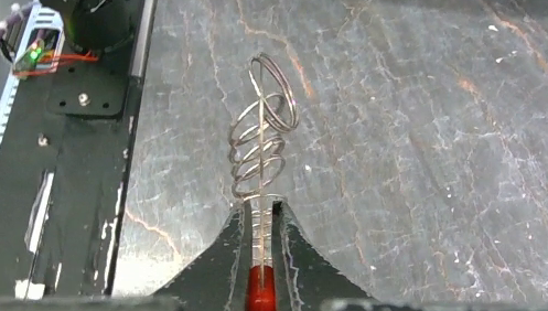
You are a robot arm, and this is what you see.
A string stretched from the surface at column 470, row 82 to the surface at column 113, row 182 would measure 0.371 metres.
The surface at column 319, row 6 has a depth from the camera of 0.538 metres.
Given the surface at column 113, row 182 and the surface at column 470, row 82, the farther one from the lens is the surface at column 470, row 82.
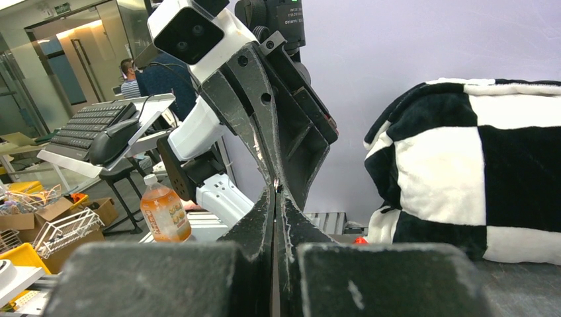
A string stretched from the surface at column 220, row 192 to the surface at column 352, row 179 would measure 0.357 metres.
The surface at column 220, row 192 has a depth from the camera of 0.500 metres.
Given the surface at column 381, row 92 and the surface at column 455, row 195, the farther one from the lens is the surface at column 381, row 92.
